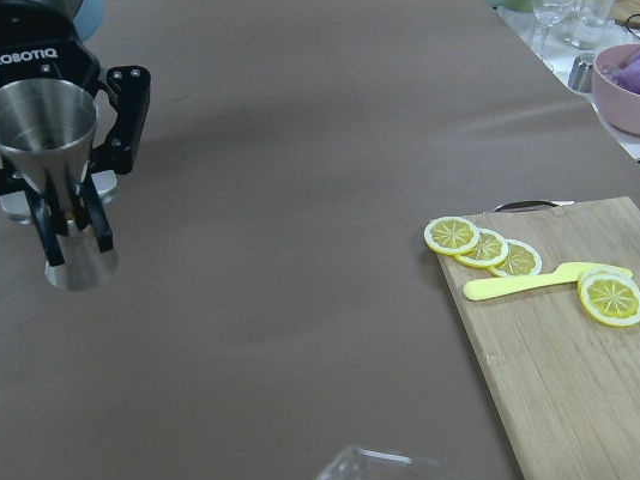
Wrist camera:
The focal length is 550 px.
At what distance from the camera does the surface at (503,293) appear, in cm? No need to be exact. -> 52 centimeters.
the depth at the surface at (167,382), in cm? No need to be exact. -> 49 centimeters.
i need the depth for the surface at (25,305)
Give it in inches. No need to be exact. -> 22 inches.
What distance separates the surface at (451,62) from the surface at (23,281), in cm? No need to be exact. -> 69 centimeters.
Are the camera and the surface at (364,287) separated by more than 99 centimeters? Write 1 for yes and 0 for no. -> 0
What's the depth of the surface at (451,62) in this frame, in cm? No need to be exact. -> 90 centimeters.
